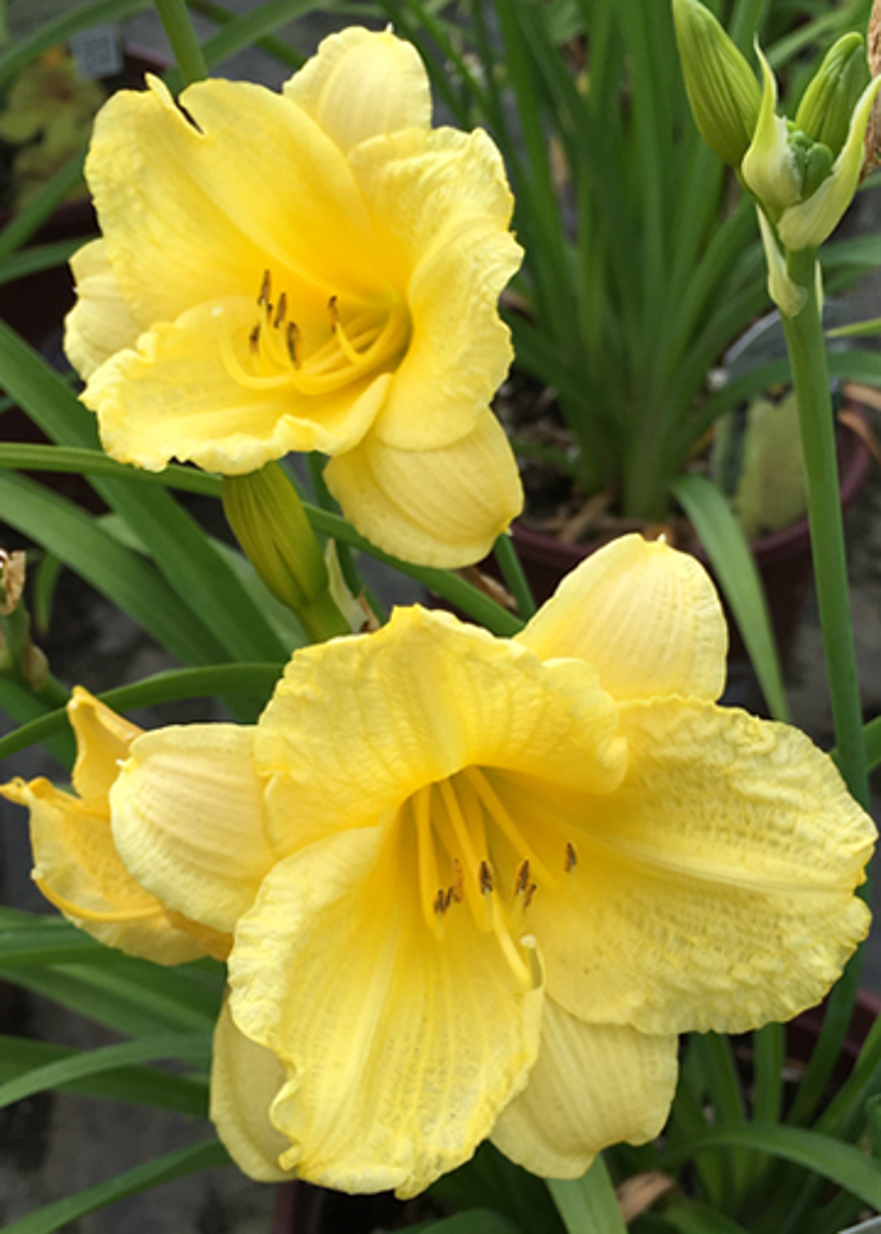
how far away is the green strap-like leaf at (735, 581) from the camera in this shot
Measure in cm. approximately 60.6 cm
how far away is the ruffled yellow petal at (378, 1014) from the camera in this shot
Measure in cm. approximately 36.0 cm
how far away is the flower bud at (282, 547) from the camera in this shot
Measure in cm. approximately 38.7 cm
how far away is the plant pot at (764, 549) from the camera in this shot
Measure in cm. approximately 71.2 cm
how far away is the green stem at (828, 520) from the camera in this shot
Measure in cm. approximately 37.2 cm
